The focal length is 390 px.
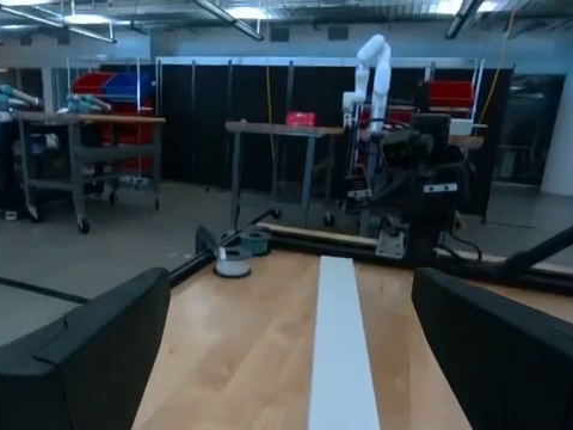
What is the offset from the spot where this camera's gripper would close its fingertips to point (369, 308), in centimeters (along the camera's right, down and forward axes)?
(11.7, 11.7, 46.4)

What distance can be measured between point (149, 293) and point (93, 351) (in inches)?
0.97

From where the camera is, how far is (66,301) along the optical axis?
195.1cm

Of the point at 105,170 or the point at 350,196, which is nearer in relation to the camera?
the point at 350,196

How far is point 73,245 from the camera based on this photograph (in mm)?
2726

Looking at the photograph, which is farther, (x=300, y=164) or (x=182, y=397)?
(x=300, y=164)

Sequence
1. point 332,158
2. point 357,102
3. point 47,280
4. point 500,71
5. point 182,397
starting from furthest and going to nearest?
1. point 500,71
2. point 332,158
3. point 357,102
4. point 47,280
5. point 182,397

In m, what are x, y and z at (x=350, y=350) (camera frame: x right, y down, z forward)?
(0.067, 0.144, 0.413)

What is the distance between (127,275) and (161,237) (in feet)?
2.693

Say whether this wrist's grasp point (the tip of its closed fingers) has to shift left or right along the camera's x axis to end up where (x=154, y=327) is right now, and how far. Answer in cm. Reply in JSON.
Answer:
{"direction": "left", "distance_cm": 3.6}

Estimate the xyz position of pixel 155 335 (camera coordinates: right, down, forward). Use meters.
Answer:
(-0.033, 0.030, 0.094)

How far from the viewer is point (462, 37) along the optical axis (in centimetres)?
492.7

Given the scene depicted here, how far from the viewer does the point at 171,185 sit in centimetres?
494.0

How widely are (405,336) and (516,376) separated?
1.515 feet

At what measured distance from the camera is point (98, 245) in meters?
2.762

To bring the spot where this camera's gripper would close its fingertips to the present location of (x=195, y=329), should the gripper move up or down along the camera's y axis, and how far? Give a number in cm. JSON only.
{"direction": "down", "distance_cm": 12.2}

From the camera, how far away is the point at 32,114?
299.1 cm

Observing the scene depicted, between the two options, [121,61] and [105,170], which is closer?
[105,170]

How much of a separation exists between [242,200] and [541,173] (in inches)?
147.81

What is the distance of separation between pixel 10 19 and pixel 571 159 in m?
7.331

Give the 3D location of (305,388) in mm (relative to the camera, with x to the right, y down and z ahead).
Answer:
(18, 173, 383)

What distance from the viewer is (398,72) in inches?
163.91

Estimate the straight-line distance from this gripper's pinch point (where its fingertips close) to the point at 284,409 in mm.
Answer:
289

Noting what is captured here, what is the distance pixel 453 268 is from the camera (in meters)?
0.708

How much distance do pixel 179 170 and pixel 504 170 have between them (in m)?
4.081

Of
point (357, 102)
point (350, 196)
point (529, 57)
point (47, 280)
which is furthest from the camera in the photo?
point (529, 57)

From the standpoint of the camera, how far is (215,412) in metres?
0.338
